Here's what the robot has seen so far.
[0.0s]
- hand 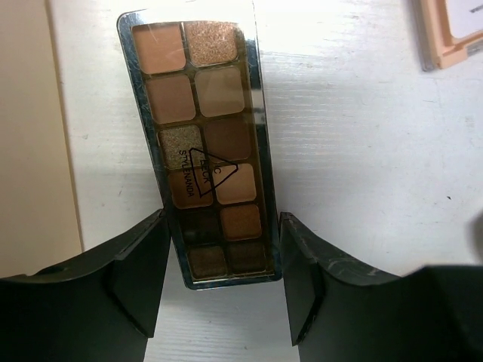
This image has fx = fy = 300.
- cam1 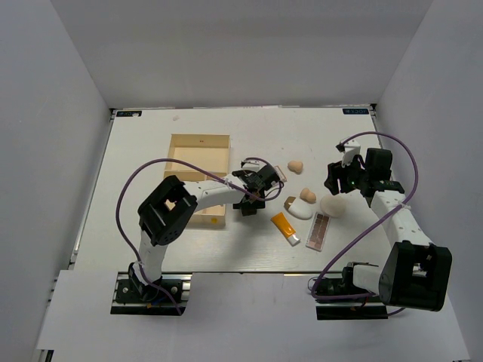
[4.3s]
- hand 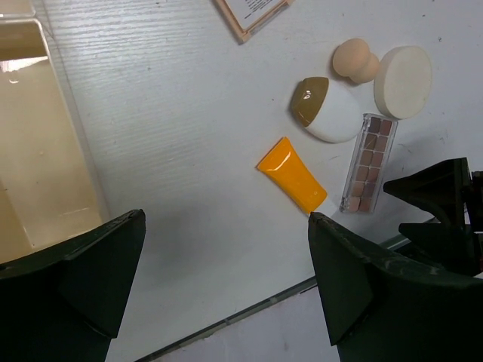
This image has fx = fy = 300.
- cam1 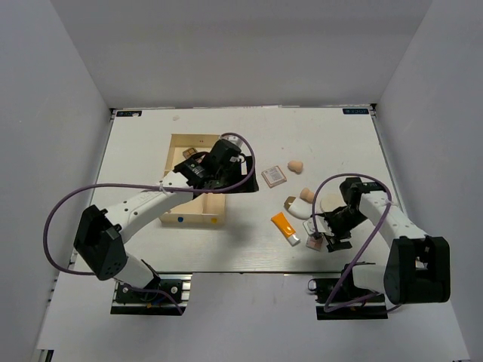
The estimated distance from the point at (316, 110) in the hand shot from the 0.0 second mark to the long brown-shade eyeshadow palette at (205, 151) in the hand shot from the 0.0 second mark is 5cm.
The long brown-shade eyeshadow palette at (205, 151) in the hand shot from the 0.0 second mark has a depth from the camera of 13cm.
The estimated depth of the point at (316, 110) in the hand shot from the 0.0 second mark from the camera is 13cm.
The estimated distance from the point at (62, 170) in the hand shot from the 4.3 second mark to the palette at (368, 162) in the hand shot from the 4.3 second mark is 35cm.
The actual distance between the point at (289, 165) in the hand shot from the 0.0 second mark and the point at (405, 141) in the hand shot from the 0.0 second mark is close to 5cm.
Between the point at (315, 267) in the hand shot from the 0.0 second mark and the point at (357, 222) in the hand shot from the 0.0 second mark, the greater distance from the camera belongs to the point at (357, 222) in the hand shot from the 0.0 second mark.
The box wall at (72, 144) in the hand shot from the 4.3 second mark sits 25cm from the camera.
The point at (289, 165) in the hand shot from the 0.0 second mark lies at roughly 14cm from the camera.
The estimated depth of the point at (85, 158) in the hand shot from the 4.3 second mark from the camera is 25cm.
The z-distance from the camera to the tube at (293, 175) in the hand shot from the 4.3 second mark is 33cm.
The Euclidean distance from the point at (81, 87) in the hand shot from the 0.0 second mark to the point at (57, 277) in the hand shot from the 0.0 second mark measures 9cm.
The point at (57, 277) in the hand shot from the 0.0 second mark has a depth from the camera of 7cm.
